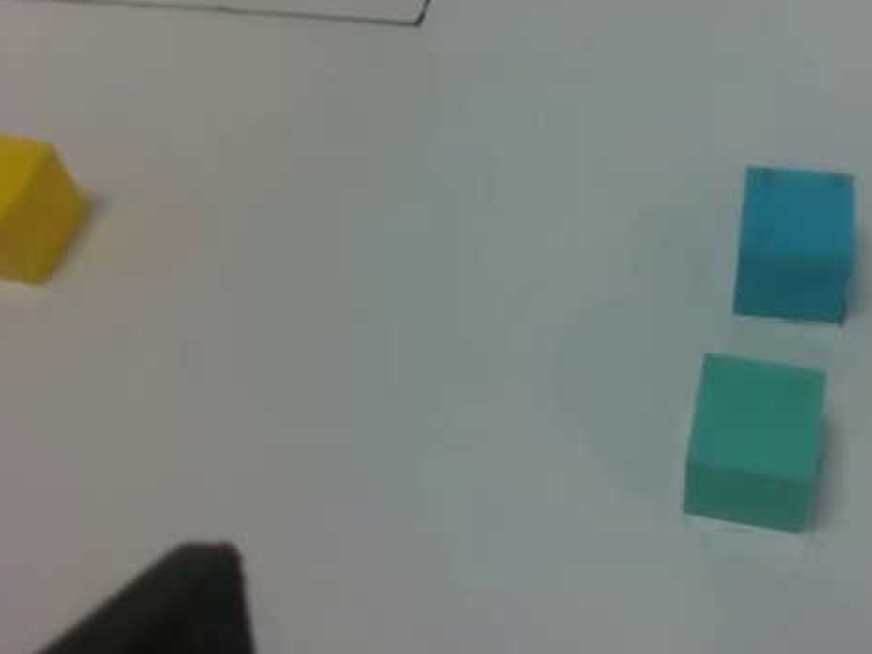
Q1. If this image were shown on a transparent display and viewed from its front, is the loose yellow cube at (x=29, y=209) to the right or left of the loose blue cube at (x=797, y=239)?
A1. left

Q2. If a strip of tape covers one side edge of the picture far enough to hide the loose blue cube at (x=797, y=239) but not the loose yellow cube at (x=29, y=209), which edge is it on: right or left?
A2. right

Q3. Trimming the picture strip by strip from its top, does the loose blue cube at (x=797, y=239) survive longer than the teal-green cube at (x=756, y=440)?
A3. no

